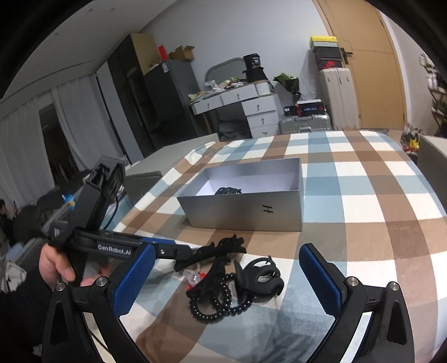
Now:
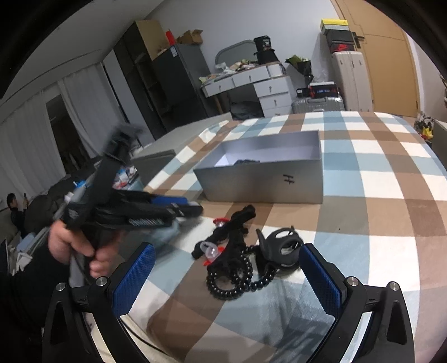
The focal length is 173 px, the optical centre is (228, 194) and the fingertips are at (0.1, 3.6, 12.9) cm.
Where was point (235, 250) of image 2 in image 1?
[213, 279]
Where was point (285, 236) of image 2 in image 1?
[262, 266]
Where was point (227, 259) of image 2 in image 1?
[204, 289]
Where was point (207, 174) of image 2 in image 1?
[190, 202]
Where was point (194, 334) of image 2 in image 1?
[179, 352]
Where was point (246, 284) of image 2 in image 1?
[225, 309]
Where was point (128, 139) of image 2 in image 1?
[108, 171]
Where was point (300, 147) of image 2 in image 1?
[282, 174]
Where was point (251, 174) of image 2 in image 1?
[232, 203]
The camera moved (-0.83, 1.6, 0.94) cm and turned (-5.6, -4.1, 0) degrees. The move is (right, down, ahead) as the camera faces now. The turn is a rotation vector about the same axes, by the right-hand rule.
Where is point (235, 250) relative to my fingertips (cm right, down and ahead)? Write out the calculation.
Same point in image 1: (213, 279)
Lens distortion: small
Corrected for the turn = (213, 279) rotated by (5.6, 4.1, 0) degrees = (226, 259)
Disparity in x = 226 − 235 = -9 px, too small to triangulate
Depth ≈ 15.6 cm
Right of the camera ≈ 0.7 cm
Down from the camera ≈ 5.3 cm
From the fingertips = (right, down, depth) − fingertips = (0.7, 5.3, 15.6) − (0.1, 3.6, 12.9) = (0.6, 1.7, 2.7) cm
Between the fingers? no
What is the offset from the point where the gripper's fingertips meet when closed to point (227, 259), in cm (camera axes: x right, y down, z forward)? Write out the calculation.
Same point in image 1: (204, 289)
Lens distortion: significant, but it mostly cancels in the depth
Corrected for the turn = (204, 289) rotated by (5.6, 4.1, 0) degrees = (217, 267)
Disparity in x = 217 − 227 = -10 px
Pixels from centre = 217 − 228 = -11 px
Depth = (focal length × move right − pixels from centre × move ahead) / disparity = (173 × (-0.83) − (-11) × 0.94) / (-10) = (-143.59 − (-10.34)) / (-10) = -133.25 / (-10) = 13.3 cm
Right of the camera ≈ 0.0 cm
Down from the camera ≈ 5.3 cm
From the fingertips = (right, down, depth) − fingertips = (0.0, 5.3, 13.3) − (0.1, 3.6, 12.9) = (-0.1, 1.7, 0.4) cm
Between the fingers? maybe
